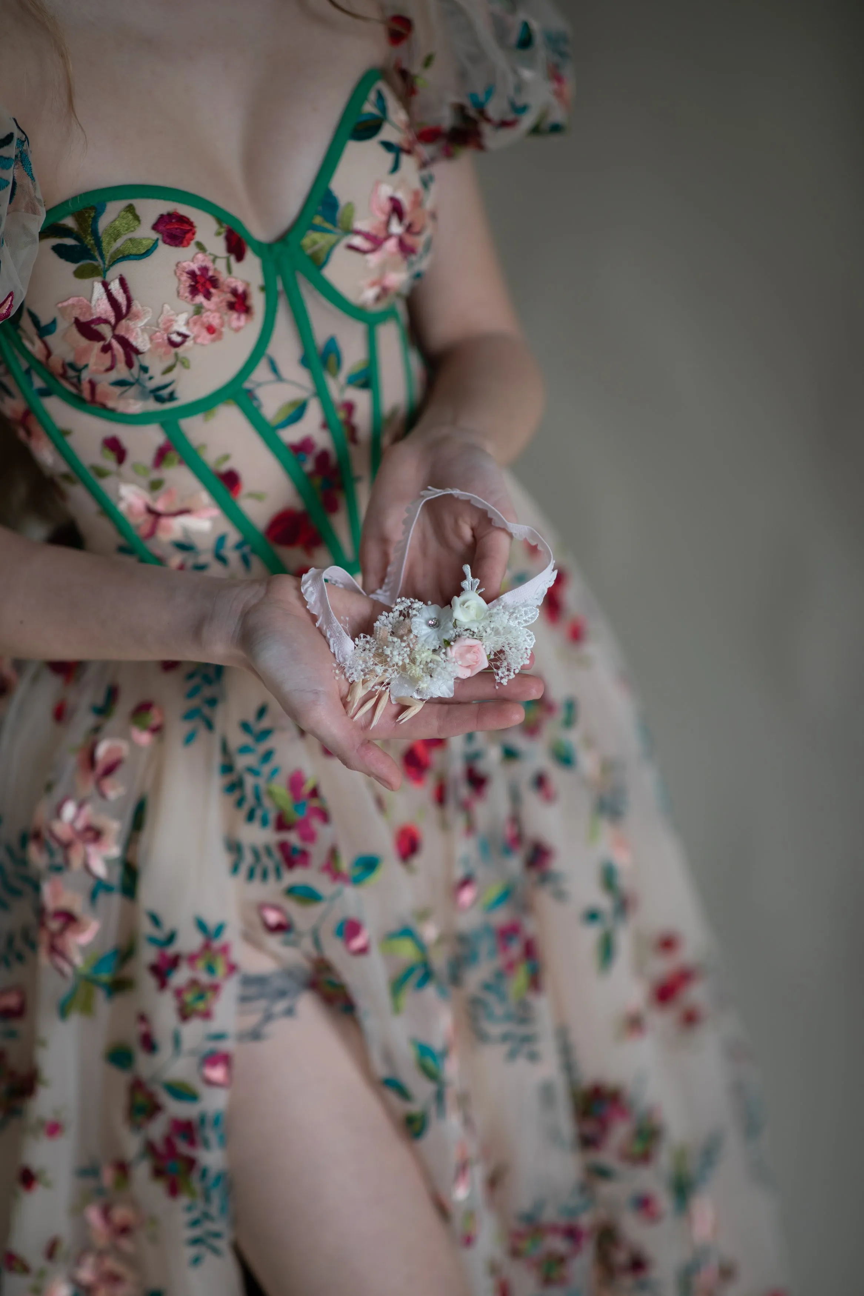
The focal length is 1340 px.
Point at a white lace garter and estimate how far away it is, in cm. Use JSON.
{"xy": [428, 629], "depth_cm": 72.6}
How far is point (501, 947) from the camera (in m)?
0.932
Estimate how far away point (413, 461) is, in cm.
81.2
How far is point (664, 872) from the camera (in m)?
1.065
